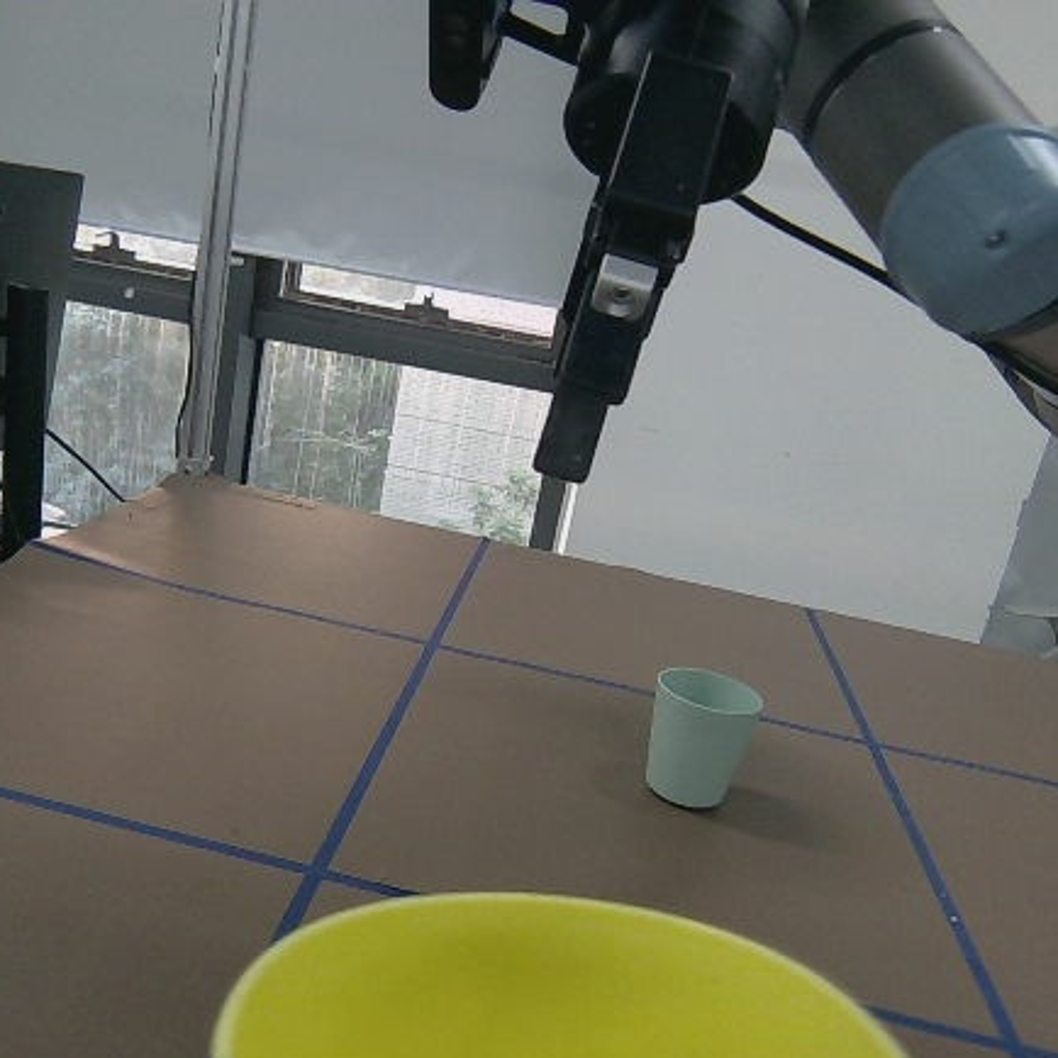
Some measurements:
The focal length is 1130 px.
For someone being photographed and looking back at this camera, is the green cup seen at (708,713) on their right or left?
left
Which of the green cup seen at (708,713) or the yellow cup seen at (447,1029) would come nearer the other if slid rightward in the camera's view?
the yellow cup
If the camera faces along -z, as in OpenGL, which would have the smaller z coordinate, the green cup seen at (708,713) or the yellow cup seen at (447,1029)?
the green cup
With fake shallow focus locked on the nearest part of the scene, which of the yellow cup seen at (447,1029) or the green cup seen at (708,713) would look crisper?
the yellow cup
